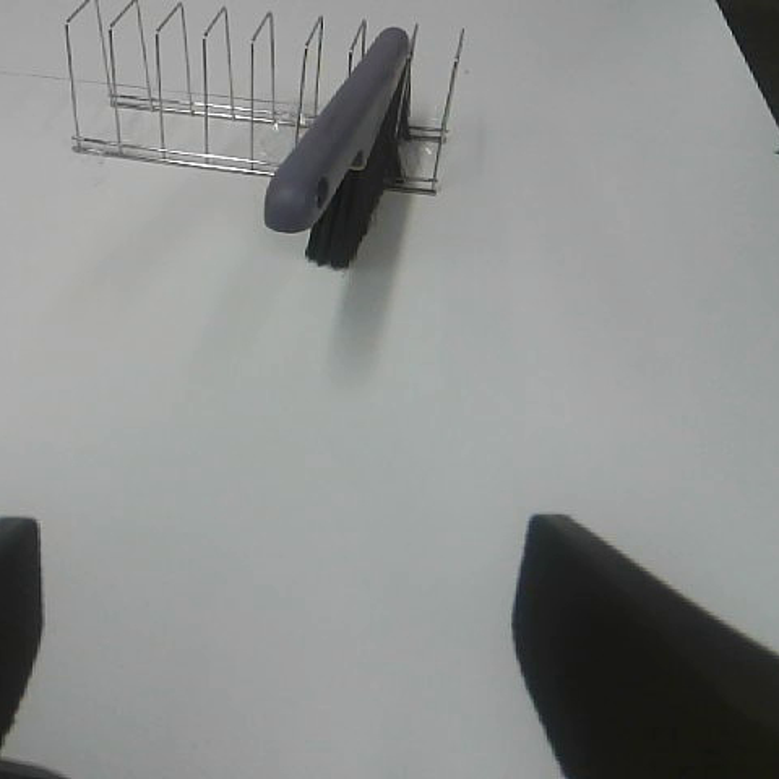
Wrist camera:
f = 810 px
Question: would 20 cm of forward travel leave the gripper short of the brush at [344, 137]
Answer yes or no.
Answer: yes

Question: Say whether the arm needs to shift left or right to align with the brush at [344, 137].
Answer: right

